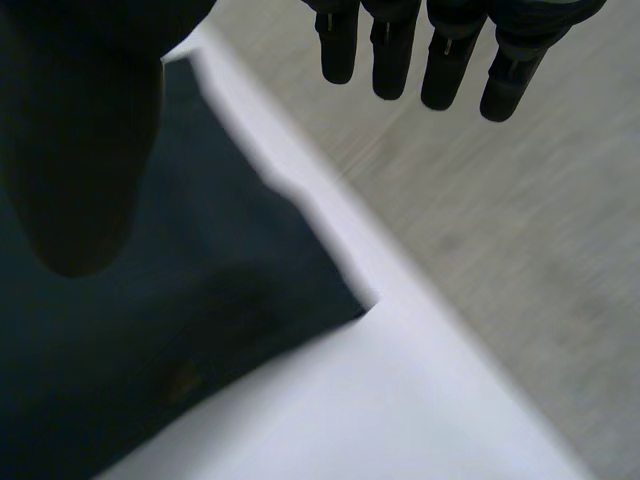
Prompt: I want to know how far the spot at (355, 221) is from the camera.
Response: Close to 0.628 m.

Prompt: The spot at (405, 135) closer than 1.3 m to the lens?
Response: Yes

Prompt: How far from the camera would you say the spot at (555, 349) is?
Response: Approximately 0.551 m.

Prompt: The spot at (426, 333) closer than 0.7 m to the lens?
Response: Yes

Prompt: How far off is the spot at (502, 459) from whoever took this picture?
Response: 0.432 m, roughly.

